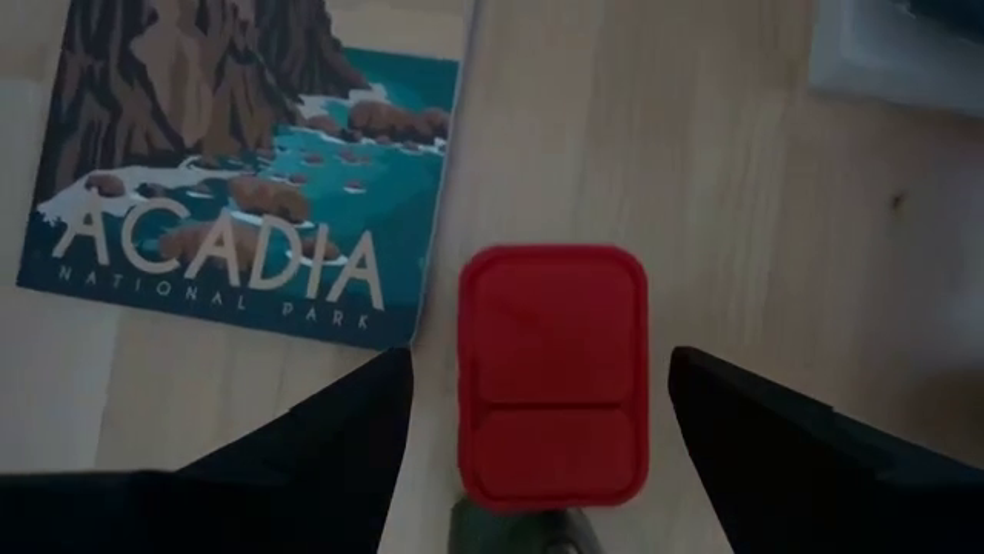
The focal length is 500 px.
I'd like to know the width of the boxy red tin. Tell me briefly.
Answer:
0.046 metres wide.
Tell me which of the boxy red tin and the glossy book is more distant from the lens. Answer in a sentence.
Answer:
That's the glossy book.
